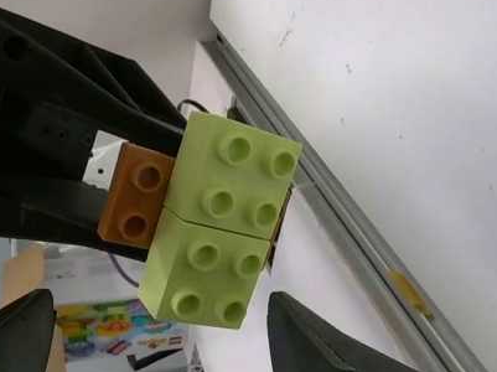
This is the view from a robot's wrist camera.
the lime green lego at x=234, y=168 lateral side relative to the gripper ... right
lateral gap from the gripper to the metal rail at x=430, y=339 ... right: 0.172 meters
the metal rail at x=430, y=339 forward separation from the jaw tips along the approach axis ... 0.073 meters
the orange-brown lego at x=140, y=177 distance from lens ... 0.151 meters
